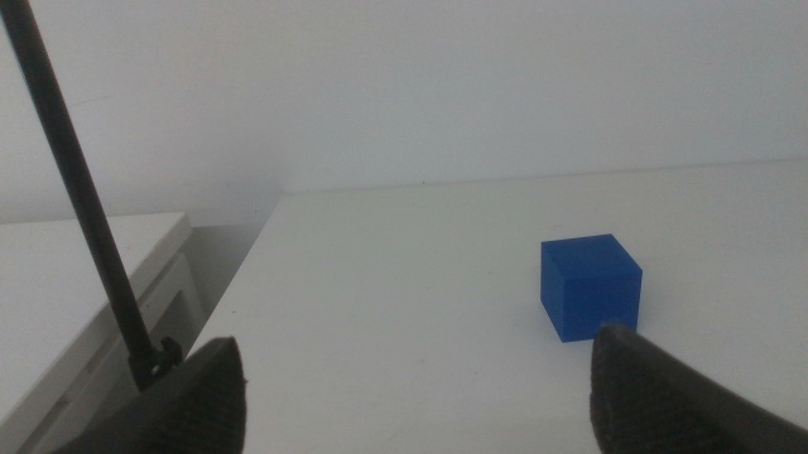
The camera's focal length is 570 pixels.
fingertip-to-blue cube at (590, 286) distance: 10.6 in.
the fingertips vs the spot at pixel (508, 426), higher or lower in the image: Higher.
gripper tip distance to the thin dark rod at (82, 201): 15.7 in.
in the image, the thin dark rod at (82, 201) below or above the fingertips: Above.
